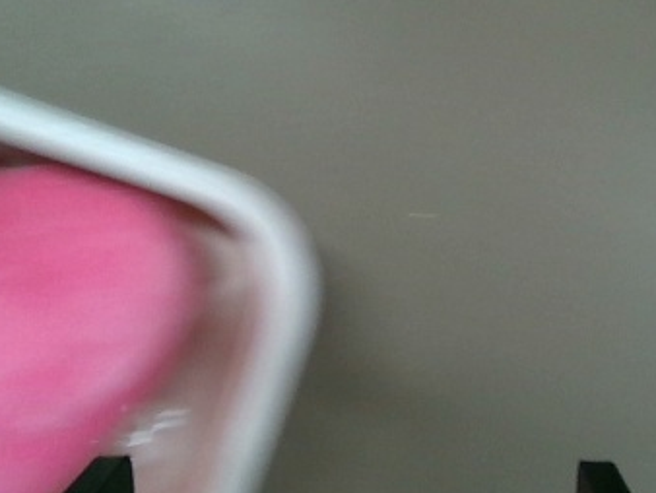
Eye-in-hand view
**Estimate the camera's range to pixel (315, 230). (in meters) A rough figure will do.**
approximately 0.47 m

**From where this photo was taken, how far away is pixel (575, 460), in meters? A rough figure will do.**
approximately 0.51 m

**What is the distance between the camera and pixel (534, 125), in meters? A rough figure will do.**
approximately 0.47 m

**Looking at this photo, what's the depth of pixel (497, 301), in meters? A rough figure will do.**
approximately 0.49 m

